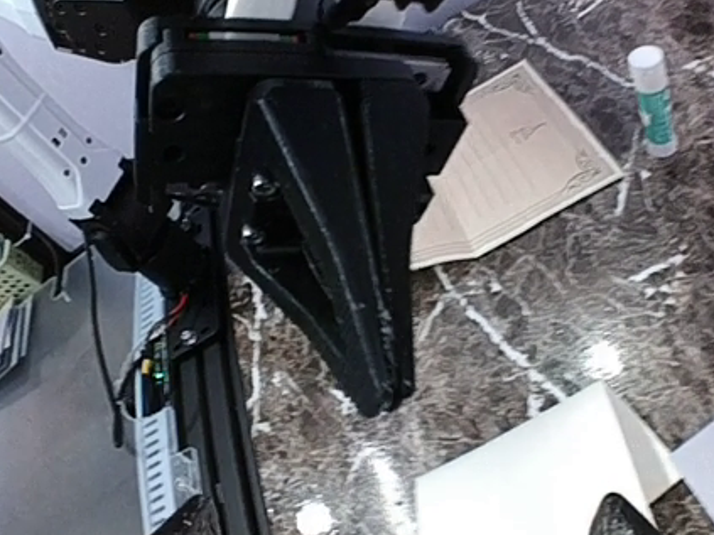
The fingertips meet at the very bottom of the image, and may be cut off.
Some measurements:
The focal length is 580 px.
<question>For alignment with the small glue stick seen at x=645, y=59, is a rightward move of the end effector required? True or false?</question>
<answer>True.</answer>
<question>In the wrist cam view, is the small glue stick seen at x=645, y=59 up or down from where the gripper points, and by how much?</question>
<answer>Around 4 centimeters up, I think.</answer>
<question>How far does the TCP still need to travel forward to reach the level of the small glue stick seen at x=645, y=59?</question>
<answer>Looks like 30 centimeters.</answer>
